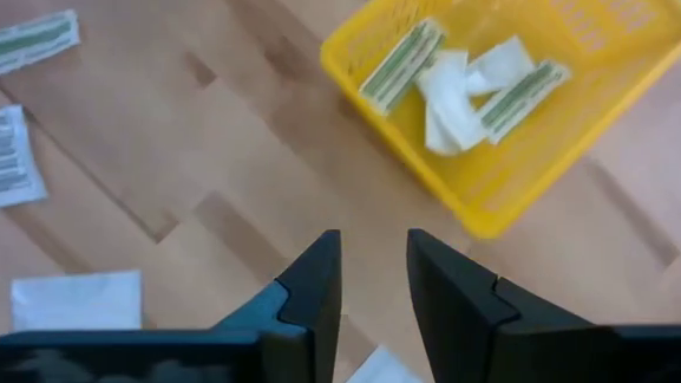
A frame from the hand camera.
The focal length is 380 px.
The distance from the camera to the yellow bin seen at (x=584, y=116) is 7.4 inches.
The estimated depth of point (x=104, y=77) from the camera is 8.1 inches.
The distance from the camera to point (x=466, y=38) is 8.8 inches.
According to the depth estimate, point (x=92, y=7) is 8.1 inches from the camera.
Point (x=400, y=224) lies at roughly 8.8 inches from the camera.
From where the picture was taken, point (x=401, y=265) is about 8.8 inches away.
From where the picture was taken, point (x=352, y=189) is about 8.7 inches away.
